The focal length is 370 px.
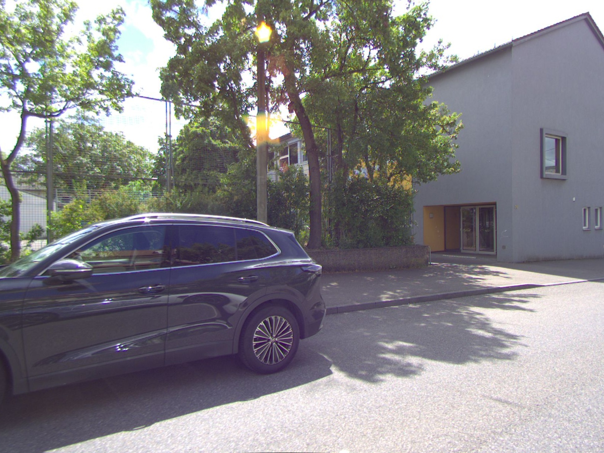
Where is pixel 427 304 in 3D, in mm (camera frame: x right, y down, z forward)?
(2607, 1569, 7877)

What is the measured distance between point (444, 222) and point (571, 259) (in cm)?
652

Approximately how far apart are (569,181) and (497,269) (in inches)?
441

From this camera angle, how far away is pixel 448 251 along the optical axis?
2093 cm

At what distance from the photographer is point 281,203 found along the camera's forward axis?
37.9 ft

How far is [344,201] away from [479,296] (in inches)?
207

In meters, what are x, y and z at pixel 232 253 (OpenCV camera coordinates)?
(-0.82, 0.30, 4.33)

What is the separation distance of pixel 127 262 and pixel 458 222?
68.6 ft

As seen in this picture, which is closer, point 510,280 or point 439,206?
point 510,280

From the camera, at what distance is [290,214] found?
37.9 feet

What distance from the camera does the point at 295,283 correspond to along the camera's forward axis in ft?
13.5

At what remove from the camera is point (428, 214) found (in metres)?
22.2

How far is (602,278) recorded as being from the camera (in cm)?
1319

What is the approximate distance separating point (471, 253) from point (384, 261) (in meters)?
8.95

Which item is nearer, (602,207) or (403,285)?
(403,285)

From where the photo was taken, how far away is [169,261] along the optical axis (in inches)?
140

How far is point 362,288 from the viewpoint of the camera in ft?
29.3

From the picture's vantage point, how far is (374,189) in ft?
46.0

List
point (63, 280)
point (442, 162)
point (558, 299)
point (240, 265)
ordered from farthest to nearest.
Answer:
point (442, 162) > point (558, 299) > point (240, 265) > point (63, 280)

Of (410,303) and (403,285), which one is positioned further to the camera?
(403,285)

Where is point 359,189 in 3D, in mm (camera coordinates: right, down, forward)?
(1938, -1205, 12709)

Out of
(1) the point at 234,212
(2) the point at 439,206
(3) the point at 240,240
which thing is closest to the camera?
(3) the point at 240,240

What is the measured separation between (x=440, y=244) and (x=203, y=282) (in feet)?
70.7
